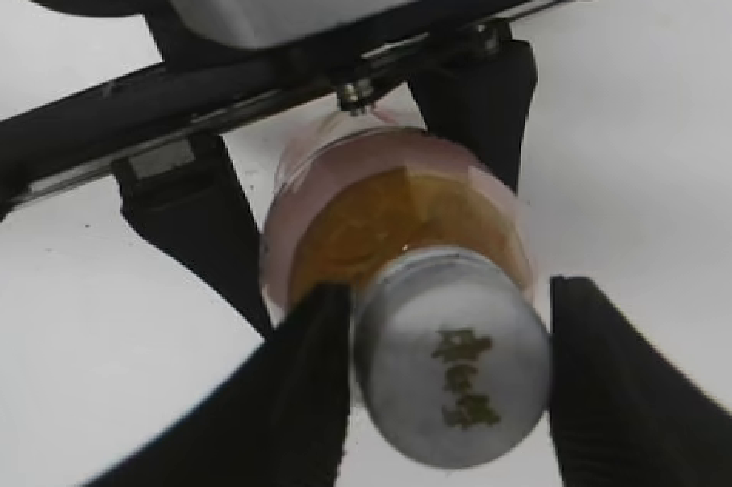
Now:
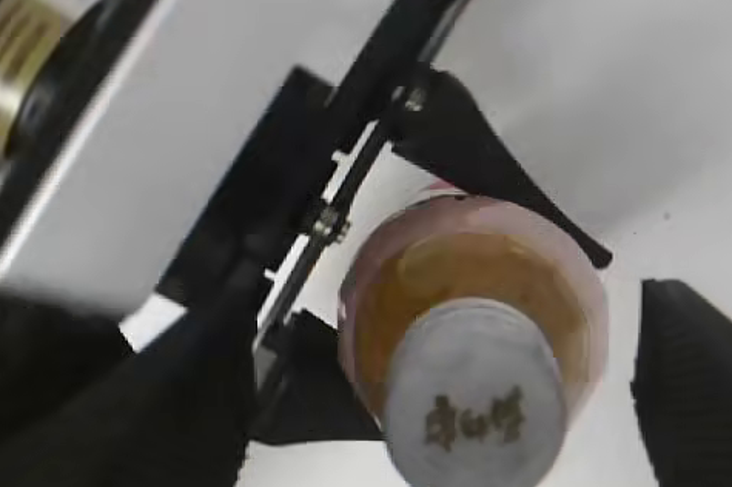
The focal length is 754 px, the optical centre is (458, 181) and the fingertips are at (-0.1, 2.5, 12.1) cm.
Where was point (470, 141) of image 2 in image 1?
[508, 107]
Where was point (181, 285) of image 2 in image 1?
[171, 38]
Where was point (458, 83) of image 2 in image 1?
[532, 59]
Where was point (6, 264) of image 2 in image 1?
out of view
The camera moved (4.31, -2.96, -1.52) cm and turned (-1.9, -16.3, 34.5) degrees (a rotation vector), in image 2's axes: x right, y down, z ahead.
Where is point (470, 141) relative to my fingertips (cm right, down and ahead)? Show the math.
Match in image 1: (508, 107)
Lens distortion: small
Without the rotation = (508, 107) rotated by (1.9, 16.3, -34.5) degrees = (658, -3)
Shift in x = 658 − 470 = 188 px
Pixels from centre = 658 − 458 = 200 px
Depth = (focal length × move right − pixels from centre × move ahead) / shift = (754 × 4.31 − 200 × (-1.52)) / 188 = (3249.74 − (-304)) / 188 = 3553.74 / 188 = 18.9 cm
Right of the camera = (x − centre x) × depth / focal length = (470 − 458) × 18.9 / 754 = 0.3 cm
Down from the camera = (y − centre y) × depth / focal length = (141 − 181) × 18.9 / 754 = -1.0 cm
From the fingertips = (right, down, depth) − fingertips = (0.3, -1.0, 18.9) − (-0.1, 2.5, 12.1) = (0.4, -3.5, 6.8) cm
Between the fingers? no
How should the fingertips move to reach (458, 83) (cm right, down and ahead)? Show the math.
Match in image 1: (532, 59)
Lens distortion: small
Without the rotation = (532, 59) rotated by (1.9, 16.3, -34.5) degrees = (650, -60)
Shift in x = 650 − 458 = 192 px
Pixels from centre = 650 − 458 = 192 px
Depth = (focal length × move right − pixels from centre × move ahead) / shift = (754 × 4.31 − 192 × (-1.52)) / 192 = (3249.74 − (-291.84)) / 192 = 3541.58 / 192 = 18.4 cm
Right of the camera = (x − centre x) × depth / focal length = (458 − 458) × 18.4 / 754 = 0.0 cm
Down from the camera = (y − centre y) × depth / focal length = (83 − 181) × 18.4 / 754 = -2.4 cm
From the fingertips = (right, down, depth) − fingertips = (0.0, -2.4, 18.4) − (-0.1, 2.5, 12.1) = (0.1, -4.9, 6.3) cm
Between the fingers? no
